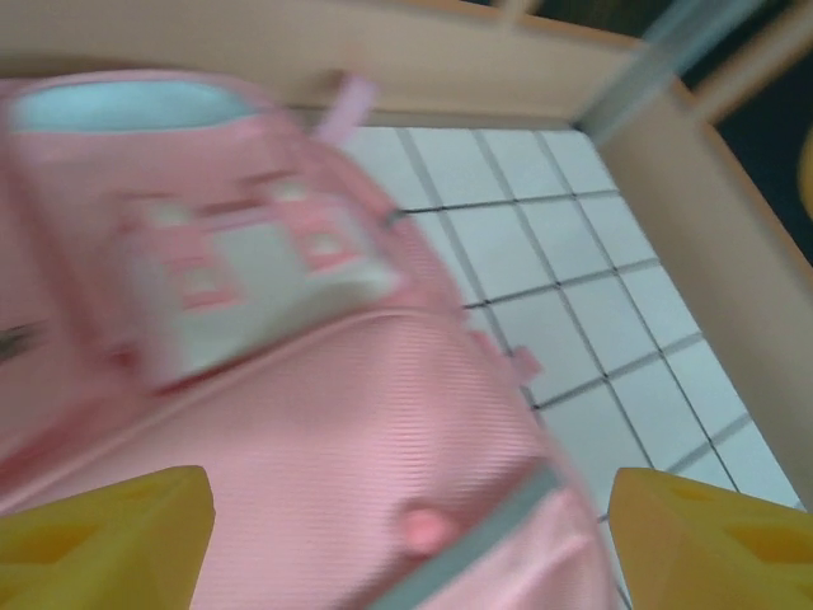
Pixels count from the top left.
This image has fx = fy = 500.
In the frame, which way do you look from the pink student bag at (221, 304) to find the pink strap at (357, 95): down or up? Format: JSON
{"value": "up"}

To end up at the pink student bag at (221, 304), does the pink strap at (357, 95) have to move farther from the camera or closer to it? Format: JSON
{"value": "closer"}

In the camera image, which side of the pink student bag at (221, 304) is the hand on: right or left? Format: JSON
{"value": "right"}

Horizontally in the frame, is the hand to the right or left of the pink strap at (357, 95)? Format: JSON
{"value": "right"}

